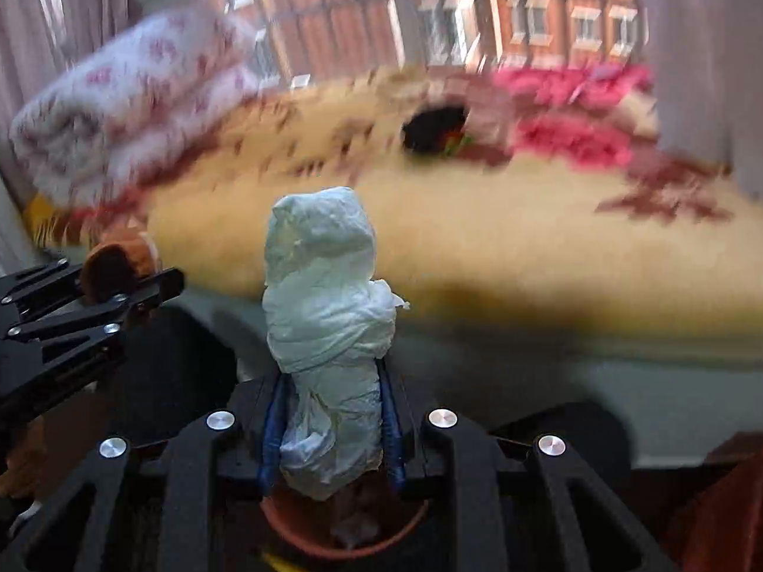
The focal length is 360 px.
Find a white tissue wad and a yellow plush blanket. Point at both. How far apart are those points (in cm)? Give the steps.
White tissue wad: pixel (331, 319), depth ≈ 9.8 cm
Yellow plush blanket: pixel (501, 232), depth ≈ 30.0 cm
Offset in the image plane ≈ 15.7 cm
Depth offset = 30.0 - 9.8 = 20.2 cm
Distance = √(offset in the image plane² + depth offset²) = √(15.7² + 20.2²) = 25.6 cm
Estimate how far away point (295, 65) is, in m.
1.011
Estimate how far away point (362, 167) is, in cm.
49.2
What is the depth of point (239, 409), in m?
0.087
